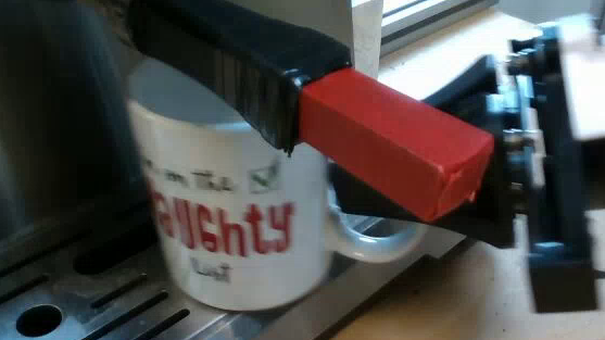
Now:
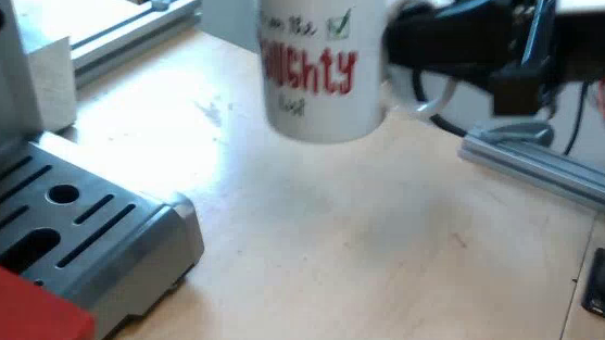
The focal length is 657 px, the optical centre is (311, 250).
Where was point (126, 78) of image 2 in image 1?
[422, 51]
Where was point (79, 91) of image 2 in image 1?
[380, 60]
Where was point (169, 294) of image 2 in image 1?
[462, 248]
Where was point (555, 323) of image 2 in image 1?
out of view
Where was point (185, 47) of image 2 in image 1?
[481, 25]
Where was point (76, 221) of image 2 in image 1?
hidden
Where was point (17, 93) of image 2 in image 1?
[341, 38]
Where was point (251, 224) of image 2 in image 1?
hidden
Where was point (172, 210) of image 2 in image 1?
hidden
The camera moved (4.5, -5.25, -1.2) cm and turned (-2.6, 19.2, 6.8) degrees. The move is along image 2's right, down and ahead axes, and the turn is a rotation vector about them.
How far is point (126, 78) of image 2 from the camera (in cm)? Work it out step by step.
Same point in image 1: (422, 51)
Lens distortion: small
Corrected for the turn = (422, 51) rotated by (2.6, -19.2, -6.8) degrees = (173, 18)
Disparity in y = 18 - 78 = -60 px
Pixels from centre = 18 - 250 = -232 px
Depth = (focal length × move down - pixels from centre × move ahead) / disparity = (657 × (-5.25) - (-232) × (-1.2)) / (-60) = (-3449.25 - 278.4) / (-60) = -3727.65 / (-60) = 62.1 cm
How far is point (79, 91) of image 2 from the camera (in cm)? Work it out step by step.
Same point in image 1: (380, 60)
Lens distortion: small
Corrected for the turn = (380, 60) rotated by (2.6, -19.2, -6.8) degrees = (130, 28)
Disparity in y = 28 - 91 = -63 px
Pixels from centre = 28 - 250 = -222 px
Depth = (focal length × move down - pixels from centre × move ahead) / disparity = (657 × (-5.25) - (-222) × (-1.2)) / (-63) = (-3449.25 - 266.4) / (-63) = -3715.65 / (-63) = 59.0 cm
